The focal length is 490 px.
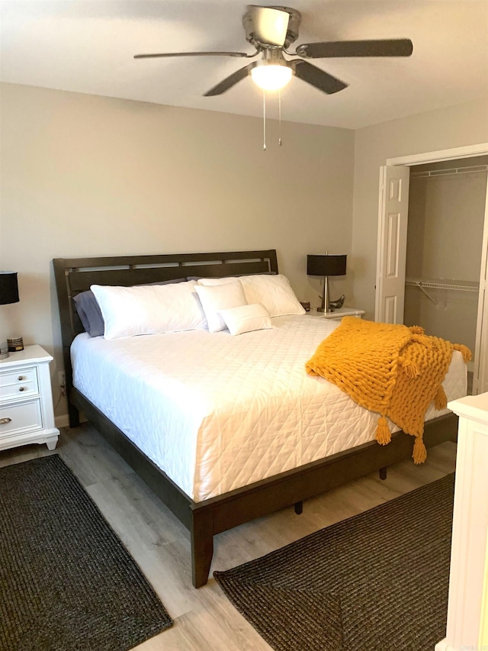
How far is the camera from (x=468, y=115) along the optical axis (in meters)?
3.85

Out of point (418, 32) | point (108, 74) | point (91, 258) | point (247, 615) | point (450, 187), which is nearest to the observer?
point (247, 615)

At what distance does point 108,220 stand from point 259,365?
1882mm

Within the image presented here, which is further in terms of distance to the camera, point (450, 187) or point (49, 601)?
point (450, 187)

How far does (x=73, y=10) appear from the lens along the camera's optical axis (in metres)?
2.16

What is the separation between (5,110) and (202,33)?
62.1 inches

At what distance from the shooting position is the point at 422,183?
5.30m

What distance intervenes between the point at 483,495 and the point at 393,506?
1.44 metres

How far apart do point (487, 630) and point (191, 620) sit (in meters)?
1.11

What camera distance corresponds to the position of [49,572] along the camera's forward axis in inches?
82.9

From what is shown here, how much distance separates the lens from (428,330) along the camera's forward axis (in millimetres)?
5543

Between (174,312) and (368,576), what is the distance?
82.3 inches

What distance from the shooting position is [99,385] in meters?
2.96

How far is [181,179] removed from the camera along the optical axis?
13.0 ft

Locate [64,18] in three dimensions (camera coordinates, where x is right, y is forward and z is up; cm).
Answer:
(-83, 224, 142)

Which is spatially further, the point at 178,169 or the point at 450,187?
the point at 450,187

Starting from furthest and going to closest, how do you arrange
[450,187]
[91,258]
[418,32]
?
[450,187], [91,258], [418,32]

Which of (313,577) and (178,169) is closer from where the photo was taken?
(313,577)

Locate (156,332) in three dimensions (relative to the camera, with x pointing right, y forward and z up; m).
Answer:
(-0.61, 3.40, -0.05)

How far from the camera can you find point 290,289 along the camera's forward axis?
416 cm

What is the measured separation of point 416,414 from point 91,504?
184 centimetres

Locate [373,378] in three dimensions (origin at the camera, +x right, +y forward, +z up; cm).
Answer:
(65, 245, -27)

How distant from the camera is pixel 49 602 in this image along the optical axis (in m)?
1.93
